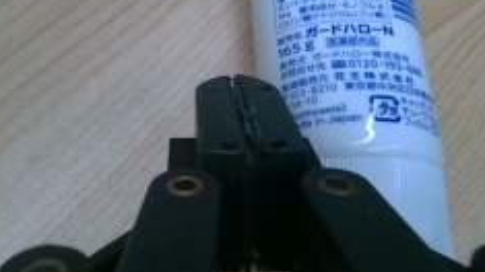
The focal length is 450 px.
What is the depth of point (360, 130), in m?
0.106
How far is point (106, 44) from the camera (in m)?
0.135
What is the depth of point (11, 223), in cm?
11.9
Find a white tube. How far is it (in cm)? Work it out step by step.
Position in the image: (339, 50)
Endpoints: (257, 59), (420, 38)
Size in the image = √((420 − 257)² + (59 − 38)²) = 164 px
Actual size ≈ 4.2 cm
Depth = focal length × actual size ÷ size in the image = 450 × 4.2 ÷ 164 = 11.5 cm
